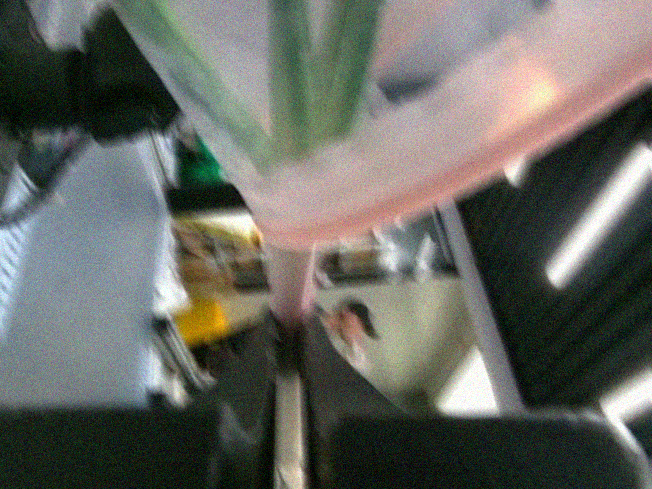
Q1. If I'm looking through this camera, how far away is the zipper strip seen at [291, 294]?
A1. ~12 centimetres

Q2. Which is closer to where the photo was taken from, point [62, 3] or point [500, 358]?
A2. Point [62, 3]

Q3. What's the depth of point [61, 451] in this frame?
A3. ~3 centimetres

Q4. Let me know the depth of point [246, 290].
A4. ~459 centimetres

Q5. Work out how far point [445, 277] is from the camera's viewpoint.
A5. ~454 centimetres

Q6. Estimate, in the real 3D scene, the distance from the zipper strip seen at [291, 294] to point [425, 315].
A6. ~463 centimetres

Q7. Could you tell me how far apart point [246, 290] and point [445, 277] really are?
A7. ~181 centimetres

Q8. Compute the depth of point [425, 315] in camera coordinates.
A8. ~462 centimetres

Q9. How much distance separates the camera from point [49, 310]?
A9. ~44 centimetres

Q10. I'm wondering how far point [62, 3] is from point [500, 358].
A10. ~417 centimetres

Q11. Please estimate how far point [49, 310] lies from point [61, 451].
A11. ~47 centimetres

